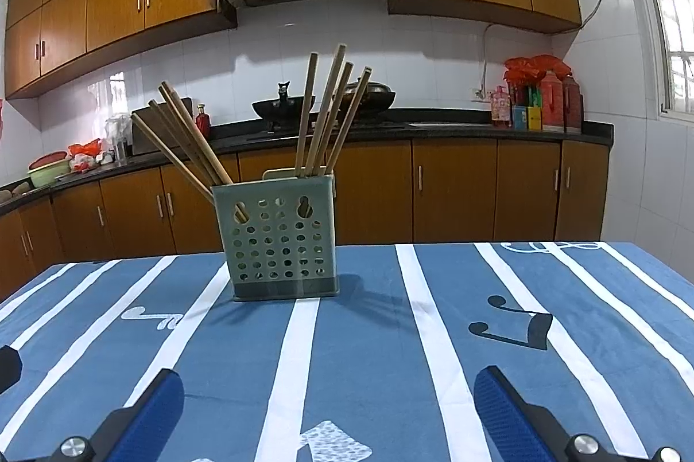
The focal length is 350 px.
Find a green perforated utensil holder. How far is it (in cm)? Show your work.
Location: (281, 254)
Opposite edges: (222, 242), (334, 235)
Size in pixels = √((334 - 222)² + (242 - 235)²) = 112 px
Actual size ≈ 12.8 cm
Depth = focal length · actual size / size in pixels = 350 · 12.8 / 112 = 40.0 cm
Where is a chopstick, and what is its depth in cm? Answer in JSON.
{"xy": [303, 126], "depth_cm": 31.5}
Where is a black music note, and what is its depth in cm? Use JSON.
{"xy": [537, 334], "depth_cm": 31.2}
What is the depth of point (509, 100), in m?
1.73
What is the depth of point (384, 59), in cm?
175.4
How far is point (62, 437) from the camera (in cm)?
21.3
